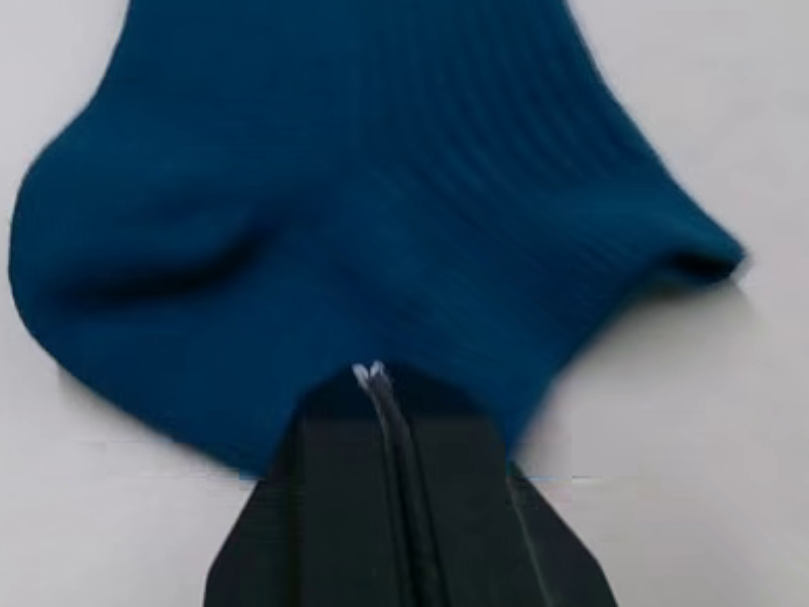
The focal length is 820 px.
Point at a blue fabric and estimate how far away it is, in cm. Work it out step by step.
Location: (354, 148)
Opposite edges: (57, 141), (643, 141)
Size in pixels = 643 − 57 = 586 px
Actual size ≈ 9.3 cm
Distance from the camera = focal length × actual size ÷ size in pixels = 820 × 9.3 ÷ 586 = 13.0 cm
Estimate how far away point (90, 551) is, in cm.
10.2
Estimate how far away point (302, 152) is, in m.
0.127
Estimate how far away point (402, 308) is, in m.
0.113
